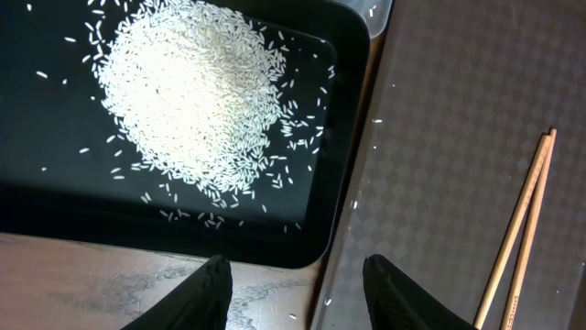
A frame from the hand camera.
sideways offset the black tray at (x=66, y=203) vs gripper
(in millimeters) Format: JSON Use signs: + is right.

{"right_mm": -165}

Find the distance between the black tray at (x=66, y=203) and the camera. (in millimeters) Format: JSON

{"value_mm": 213}

